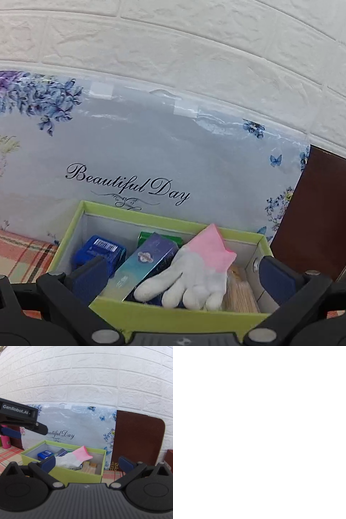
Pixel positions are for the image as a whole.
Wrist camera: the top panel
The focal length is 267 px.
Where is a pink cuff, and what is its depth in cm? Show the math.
Location: (209, 250)
Edge pixels: (198, 234), (227, 268)
Apparent size = sqrt((227 - 198)**2 + (268 - 234)**2) = 45 px
Real size ~ 6.2 cm
Distance from the camera = focal length * real size / apparent size = 267 * 6.2 / 45 = 36.8 cm
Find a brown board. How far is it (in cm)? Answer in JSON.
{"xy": [330, 213], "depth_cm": 40.1}
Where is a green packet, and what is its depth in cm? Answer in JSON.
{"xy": [144, 237], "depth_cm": 36.7}
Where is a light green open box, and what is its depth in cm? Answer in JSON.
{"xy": [69, 235], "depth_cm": 29.4}
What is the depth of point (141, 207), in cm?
37.1
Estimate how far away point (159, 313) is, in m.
0.240
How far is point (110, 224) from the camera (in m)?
0.372
